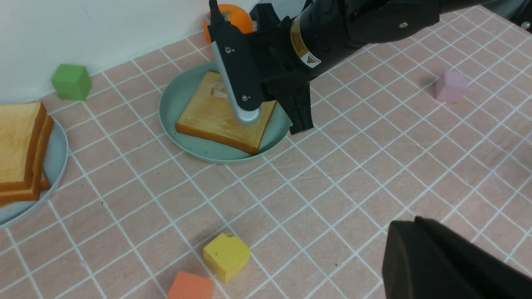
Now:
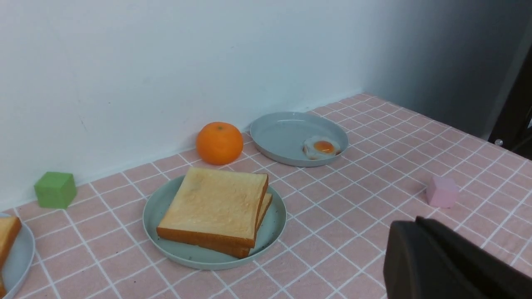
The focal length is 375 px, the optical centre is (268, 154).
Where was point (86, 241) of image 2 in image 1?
[109, 134]
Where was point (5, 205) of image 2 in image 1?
[29, 97]
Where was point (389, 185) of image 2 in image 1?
[399, 77]
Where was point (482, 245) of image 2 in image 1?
[478, 143]
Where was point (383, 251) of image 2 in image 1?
[382, 148]
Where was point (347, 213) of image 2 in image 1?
[353, 108]
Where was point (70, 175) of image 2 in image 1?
[84, 68]
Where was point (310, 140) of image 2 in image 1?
hidden
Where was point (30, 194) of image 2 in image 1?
[48, 86]
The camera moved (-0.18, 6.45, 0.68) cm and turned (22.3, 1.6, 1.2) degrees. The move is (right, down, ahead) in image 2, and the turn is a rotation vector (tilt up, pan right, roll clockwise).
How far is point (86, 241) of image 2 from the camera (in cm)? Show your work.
Same point in image 1: (109, 134)
Lens distortion: small
Without the rotation = (109, 134) rotated by (-22.3, -1.6, -1.2) degrees = (88, 290)
Shift in y = 290 − 241 = 49 px
Pixels from centre = 290 − 154 = 136 px
Depth = (focal length × move down − pixels from centre × move ahead) ÷ shift = (375 × 6.45 − 136 × 0.68) ÷ 49 = (2418.75 − 92.48) ÷ 49 = 2326.27 ÷ 49 = 47.5 cm
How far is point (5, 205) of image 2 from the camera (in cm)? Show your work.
Same point in image 1: (29, 97)
Lens distortion: small
Without the rotation = (29, 97) rotated by (-22.3, -1.6, -1.2) degrees = (9, 251)
Shift in y = 251 − 205 = 46 px
Pixels from centre = 251 − 154 = 97 px
Depth = (focal length × move down − pixels from centre × move ahead) ÷ shift = (375 × 6.45 − 97 × 0.68) ÷ 46 = (2418.75 − 65.96) ÷ 46 = 2352.79 ÷ 46 = 51.1 cm
